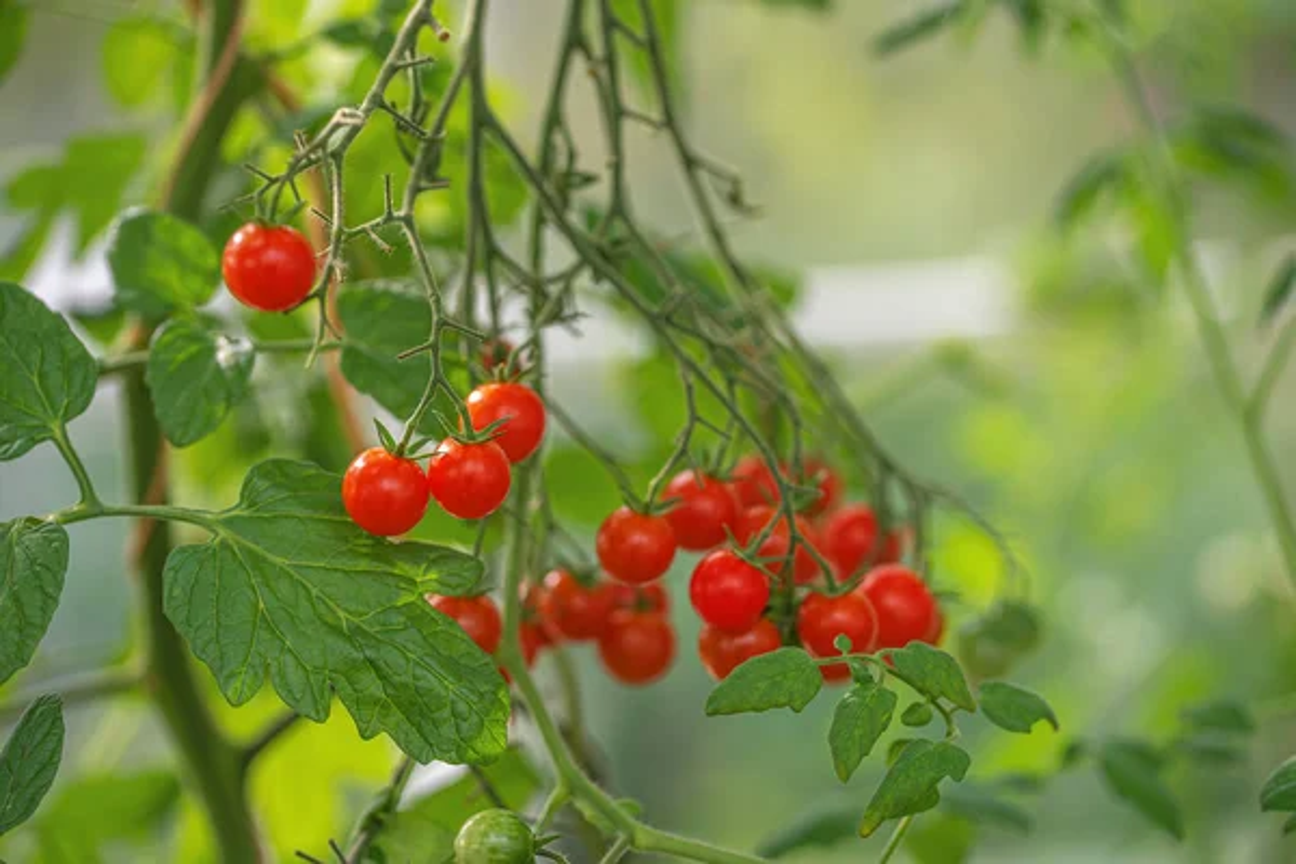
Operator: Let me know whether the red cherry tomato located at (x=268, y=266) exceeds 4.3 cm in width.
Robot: no
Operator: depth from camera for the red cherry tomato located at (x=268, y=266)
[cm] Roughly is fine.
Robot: Looks like 61 cm.
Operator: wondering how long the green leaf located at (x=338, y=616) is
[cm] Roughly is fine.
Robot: 9 cm or so.
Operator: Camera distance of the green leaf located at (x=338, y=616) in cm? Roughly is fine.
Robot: Close to 59 cm.
